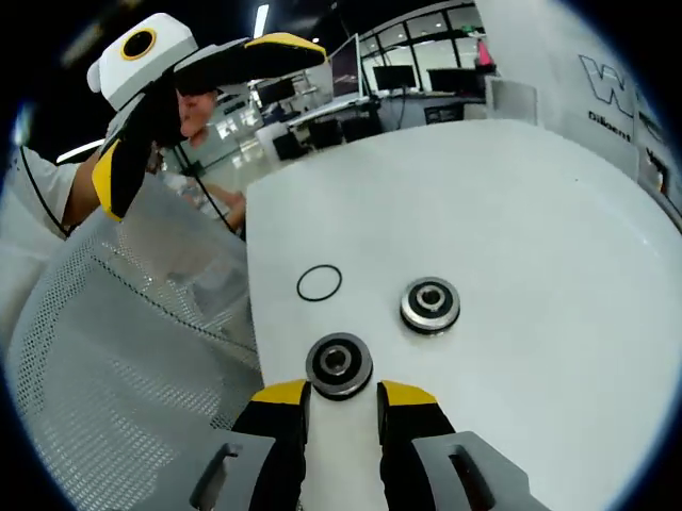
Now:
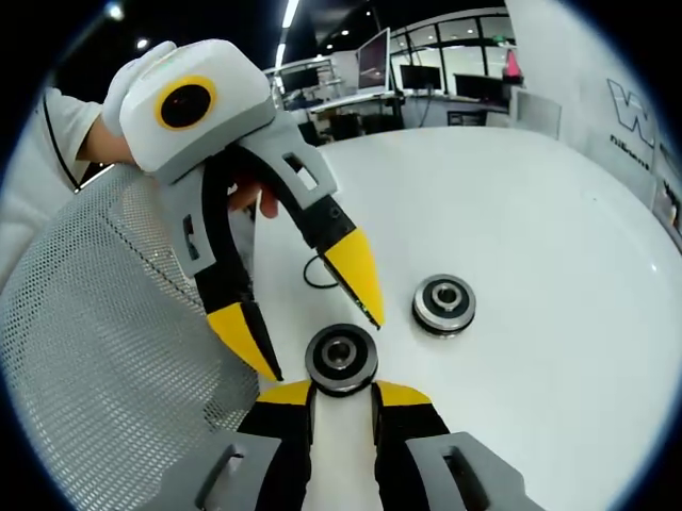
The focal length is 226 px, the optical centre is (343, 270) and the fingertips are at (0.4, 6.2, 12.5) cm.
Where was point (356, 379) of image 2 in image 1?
[353, 382]
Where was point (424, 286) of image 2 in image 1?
[409, 290]
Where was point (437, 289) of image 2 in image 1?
[421, 292]
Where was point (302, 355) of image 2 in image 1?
[302, 365]
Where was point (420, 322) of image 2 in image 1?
[407, 323]
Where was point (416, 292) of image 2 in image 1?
[402, 296]
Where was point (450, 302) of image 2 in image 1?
[434, 303]
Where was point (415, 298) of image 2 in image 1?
[401, 302]
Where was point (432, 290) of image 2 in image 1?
[416, 293]
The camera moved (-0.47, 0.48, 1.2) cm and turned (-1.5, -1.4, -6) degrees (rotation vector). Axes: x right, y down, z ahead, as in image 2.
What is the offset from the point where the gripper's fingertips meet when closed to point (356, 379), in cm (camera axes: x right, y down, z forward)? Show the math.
Same point in image 1: (353, 382)
Lens distortion: small
With the camera's turn undone = (353, 382) rotated by (1.5, 1.4, 6) degrees = (347, 376)
Parallax in x = 347 - 356 = -9 px, too small to triangulate
Estimated depth ≈ 11.0 cm
Right of the camera ≈ 0.6 cm
Down from the camera ≈ 5.8 cm
From the fingertips = (right, down, depth) - fingertips = (0.6, 5.8, 11.0) - (0.4, 6.2, 12.5) = (0.2, -0.4, -1.5) cm
Between the fingers? yes
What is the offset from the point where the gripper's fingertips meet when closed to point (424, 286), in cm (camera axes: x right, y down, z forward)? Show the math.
Same point in image 1: (409, 290)
Lens distortion: too large to triangulate
Estimated depth ≈ 14.0 cm
Right of the camera ≈ 5.2 cm
Down from the camera ≈ 1.0 cm
From the fingertips = (right, down, depth) - fingertips = (5.2, 1.0, 14.0) - (0.4, 6.2, 12.5) = (4.8, -5.2, 1.5) cm
Between the fingers? no
